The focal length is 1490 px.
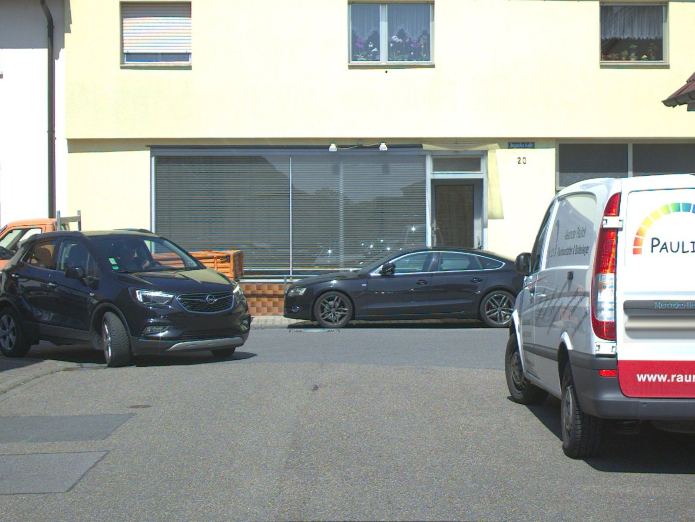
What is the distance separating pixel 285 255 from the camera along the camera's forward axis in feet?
105

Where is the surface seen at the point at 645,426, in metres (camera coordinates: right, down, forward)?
(1.94, 1.07, 9.66)

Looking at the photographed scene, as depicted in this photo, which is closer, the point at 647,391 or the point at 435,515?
the point at 435,515

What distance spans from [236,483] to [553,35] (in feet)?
65.7

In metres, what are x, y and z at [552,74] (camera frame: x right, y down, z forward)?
(3.83, -3.47, 27.76)

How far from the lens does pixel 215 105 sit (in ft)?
91.3

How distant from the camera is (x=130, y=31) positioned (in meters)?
27.8

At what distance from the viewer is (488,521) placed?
25.8ft

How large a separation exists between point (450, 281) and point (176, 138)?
627 cm

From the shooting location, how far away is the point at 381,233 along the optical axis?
28098mm

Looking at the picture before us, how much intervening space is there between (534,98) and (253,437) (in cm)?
1777

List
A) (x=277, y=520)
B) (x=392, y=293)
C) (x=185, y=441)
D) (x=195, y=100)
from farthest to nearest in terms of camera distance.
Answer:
(x=195, y=100), (x=392, y=293), (x=185, y=441), (x=277, y=520)

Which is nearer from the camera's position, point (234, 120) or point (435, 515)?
point (435, 515)

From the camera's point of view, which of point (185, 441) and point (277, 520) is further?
point (185, 441)

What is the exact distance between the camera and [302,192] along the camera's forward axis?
2800cm

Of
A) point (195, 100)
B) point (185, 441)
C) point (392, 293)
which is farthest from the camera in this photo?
point (195, 100)

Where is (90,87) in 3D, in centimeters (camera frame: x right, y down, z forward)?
(-479, -320, 2780)

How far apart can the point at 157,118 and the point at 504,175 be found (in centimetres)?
658

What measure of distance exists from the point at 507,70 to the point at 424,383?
1375 cm

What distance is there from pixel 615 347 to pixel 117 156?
20.0 metres

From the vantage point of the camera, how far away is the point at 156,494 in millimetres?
8674

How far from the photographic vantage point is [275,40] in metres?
27.8

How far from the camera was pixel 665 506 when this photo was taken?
27.6 ft
